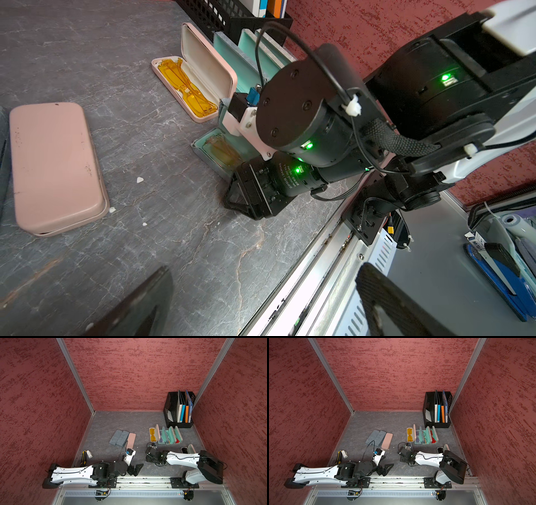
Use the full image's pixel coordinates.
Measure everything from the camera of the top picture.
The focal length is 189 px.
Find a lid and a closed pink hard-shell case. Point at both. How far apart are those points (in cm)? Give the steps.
Lid: at (223, 116), depth ≈ 25.8 cm
Closed pink hard-shell case: at (55, 165), depth ≈ 21.9 cm
Offset across the image ≈ 19.9 cm
Depth offset = 25.8 - 21.9 = 3.9 cm
Distance = √(offset across the image² + depth offset²) = √(19.9² + 3.9²) = 20.3 cm
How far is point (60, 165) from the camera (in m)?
0.22
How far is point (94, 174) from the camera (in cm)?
23.0
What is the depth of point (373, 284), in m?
0.08
